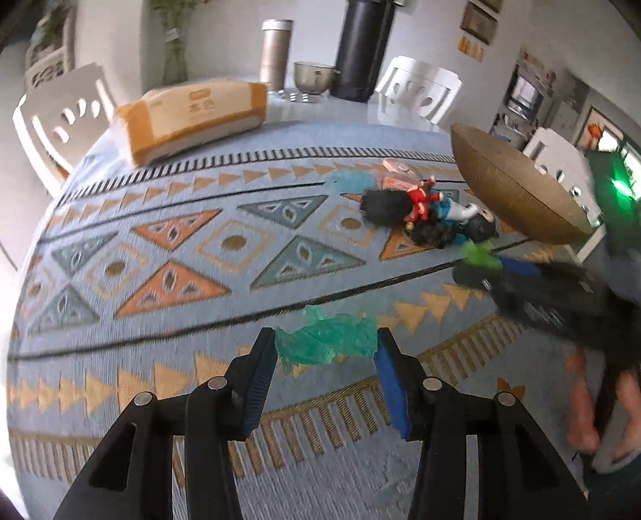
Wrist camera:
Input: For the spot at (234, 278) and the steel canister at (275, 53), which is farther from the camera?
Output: the steel canister at (275, 53)
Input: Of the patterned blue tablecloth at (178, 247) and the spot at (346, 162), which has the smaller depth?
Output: the patterned blue tablecloth at (178, 247)
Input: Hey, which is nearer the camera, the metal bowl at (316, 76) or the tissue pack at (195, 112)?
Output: the tissue pack
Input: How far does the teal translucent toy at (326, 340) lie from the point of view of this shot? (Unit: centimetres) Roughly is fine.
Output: roughly 11cm
